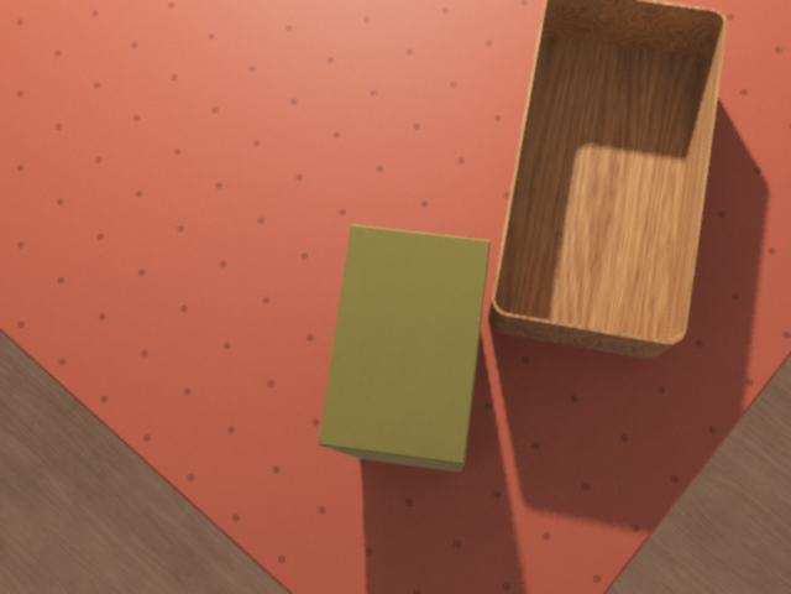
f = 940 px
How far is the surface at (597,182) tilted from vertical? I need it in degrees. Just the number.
90
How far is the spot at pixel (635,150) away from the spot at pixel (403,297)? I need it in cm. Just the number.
31.4
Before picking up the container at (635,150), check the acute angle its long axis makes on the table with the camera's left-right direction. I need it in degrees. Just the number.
79
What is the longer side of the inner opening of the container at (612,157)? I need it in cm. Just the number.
23.5
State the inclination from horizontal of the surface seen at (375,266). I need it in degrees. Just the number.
0
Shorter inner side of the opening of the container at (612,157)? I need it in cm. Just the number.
12.3
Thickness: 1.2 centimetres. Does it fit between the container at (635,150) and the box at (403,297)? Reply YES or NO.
NO.
